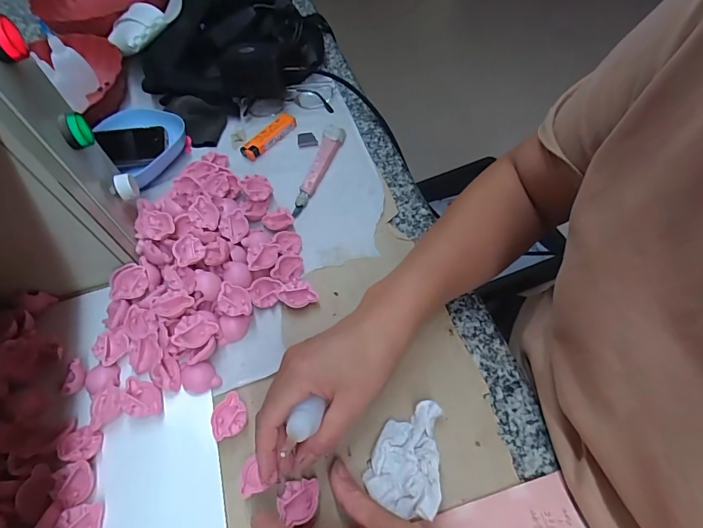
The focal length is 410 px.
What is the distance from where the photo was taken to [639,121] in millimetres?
232

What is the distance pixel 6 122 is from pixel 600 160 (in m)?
0.385

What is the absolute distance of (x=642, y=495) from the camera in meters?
0.238

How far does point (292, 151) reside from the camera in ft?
1.699

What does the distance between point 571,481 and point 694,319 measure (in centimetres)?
15.3

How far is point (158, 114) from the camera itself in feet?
1.775

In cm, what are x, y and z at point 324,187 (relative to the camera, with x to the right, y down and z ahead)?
(-3.3, -8.7, 47.4)

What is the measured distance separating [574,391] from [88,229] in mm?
403

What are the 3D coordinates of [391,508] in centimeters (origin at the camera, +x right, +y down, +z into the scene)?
(2.8, 17.6, 29.8)

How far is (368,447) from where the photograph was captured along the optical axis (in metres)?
0.326

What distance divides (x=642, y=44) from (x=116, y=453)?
0.461 m

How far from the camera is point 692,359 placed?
0.216 meters

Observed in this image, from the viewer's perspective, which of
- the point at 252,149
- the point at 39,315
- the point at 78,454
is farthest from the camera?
the point at 252,149

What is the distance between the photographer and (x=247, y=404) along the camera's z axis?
35.0 centimetres

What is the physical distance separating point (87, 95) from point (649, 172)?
2.332ft

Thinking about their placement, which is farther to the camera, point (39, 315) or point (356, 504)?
point (39, 315)

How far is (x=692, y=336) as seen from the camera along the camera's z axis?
216 mm

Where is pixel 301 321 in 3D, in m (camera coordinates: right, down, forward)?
(-0.048, 0.055, 0.394)

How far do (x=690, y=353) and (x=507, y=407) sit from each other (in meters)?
0.148

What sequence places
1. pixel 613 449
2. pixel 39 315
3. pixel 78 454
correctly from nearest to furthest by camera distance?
pixel 613 449 → pixel 78 454 → pixel 39 315

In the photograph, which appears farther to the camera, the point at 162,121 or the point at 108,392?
the point at 162,121

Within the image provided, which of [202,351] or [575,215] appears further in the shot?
[202,351]

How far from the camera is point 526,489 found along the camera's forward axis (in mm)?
303
